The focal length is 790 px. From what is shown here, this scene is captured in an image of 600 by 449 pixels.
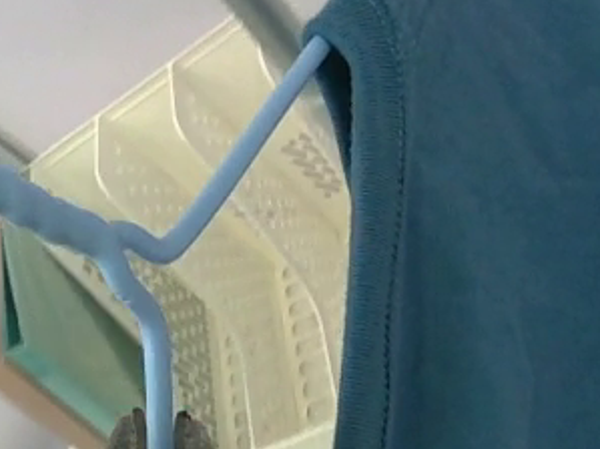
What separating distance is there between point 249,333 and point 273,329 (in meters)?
0.038

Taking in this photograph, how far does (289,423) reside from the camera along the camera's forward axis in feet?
2.381

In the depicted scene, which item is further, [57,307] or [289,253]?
[289,253]

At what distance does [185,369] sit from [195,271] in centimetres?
10.2

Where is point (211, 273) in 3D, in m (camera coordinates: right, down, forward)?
(-0.084, 0.047, 0.742)

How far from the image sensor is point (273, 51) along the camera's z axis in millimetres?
353

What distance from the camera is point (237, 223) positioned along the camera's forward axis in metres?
0.782

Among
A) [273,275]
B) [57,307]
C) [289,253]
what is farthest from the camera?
[273,275]

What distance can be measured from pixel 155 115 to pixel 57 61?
13.6 cm

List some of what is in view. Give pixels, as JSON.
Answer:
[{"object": "hanger", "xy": [157, 335]}]

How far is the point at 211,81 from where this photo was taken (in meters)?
0.662

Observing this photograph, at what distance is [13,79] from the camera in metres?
0.786

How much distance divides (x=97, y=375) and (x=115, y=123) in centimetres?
22.5

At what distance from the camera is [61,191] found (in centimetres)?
69.1

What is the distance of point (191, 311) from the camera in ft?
2.640

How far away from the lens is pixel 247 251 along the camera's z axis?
810mm

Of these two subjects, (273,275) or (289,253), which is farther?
(273,275)

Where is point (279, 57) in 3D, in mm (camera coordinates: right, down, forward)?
(-10, -72, 356)
